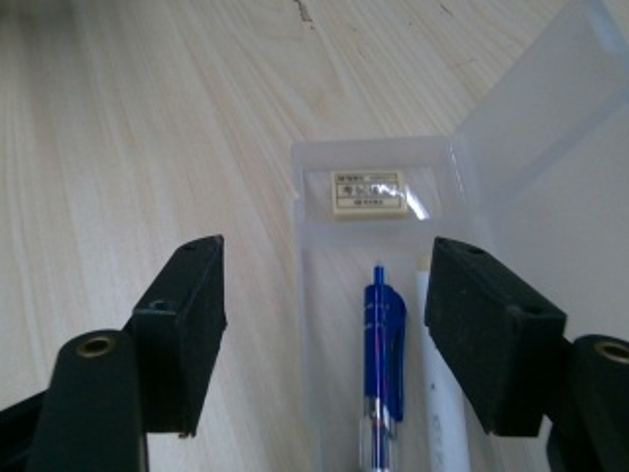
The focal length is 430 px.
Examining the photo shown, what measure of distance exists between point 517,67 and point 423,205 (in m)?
0.07

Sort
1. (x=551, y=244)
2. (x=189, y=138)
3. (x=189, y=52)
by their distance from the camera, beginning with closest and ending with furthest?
(x=551, y=244)
(x=189, y=138)
(x=189, y=52)

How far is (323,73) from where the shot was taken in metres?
0.24

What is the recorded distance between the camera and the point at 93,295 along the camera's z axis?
0.17 metres

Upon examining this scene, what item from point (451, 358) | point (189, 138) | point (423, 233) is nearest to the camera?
point (451, 358)

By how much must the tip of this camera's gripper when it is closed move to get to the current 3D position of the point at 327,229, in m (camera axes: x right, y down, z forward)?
(0.005, -0.012, 0.082)

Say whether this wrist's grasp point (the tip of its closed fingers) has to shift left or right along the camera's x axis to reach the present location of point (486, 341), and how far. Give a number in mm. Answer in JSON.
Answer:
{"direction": "right", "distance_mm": 30}

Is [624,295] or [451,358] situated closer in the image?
[451,358]

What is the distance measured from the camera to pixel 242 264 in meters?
0.18

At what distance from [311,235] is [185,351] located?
0.413 ft

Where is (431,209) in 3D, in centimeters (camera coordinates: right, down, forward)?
(5.3, -1.2, 20.0)

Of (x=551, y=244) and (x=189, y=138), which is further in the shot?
(x=189, y=138)

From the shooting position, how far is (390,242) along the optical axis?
192mm

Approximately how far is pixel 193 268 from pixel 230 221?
0.371 ft

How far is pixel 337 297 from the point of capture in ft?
0.59

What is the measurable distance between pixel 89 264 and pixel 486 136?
6.96 inches

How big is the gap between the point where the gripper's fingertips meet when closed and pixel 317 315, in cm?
6.8

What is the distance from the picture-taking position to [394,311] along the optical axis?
0.17 metres

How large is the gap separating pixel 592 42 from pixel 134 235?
0.18m

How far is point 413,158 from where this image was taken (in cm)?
21.3

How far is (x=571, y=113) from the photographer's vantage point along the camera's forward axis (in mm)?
137

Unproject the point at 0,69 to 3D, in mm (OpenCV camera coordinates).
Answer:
(-182, -97, 234)

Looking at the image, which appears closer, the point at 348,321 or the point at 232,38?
the point at 348,321

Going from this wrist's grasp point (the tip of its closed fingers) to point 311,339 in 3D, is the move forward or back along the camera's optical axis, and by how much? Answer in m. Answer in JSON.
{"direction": "forward", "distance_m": 0.059}

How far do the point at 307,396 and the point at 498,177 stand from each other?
0.366 ft

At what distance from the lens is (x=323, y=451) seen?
0.15 m

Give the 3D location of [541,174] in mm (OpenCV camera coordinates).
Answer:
(75, -21, 148)
